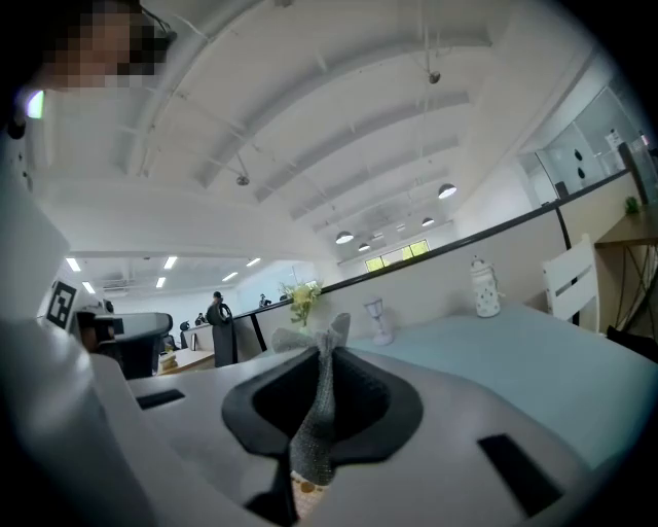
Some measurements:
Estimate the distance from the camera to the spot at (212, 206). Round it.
Looks like 2.6 metres.
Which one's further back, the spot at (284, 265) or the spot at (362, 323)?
The spot at (284, 265) lies farther out.
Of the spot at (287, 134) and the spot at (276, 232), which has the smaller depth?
The spot at (287, 134) is closer to the camera.
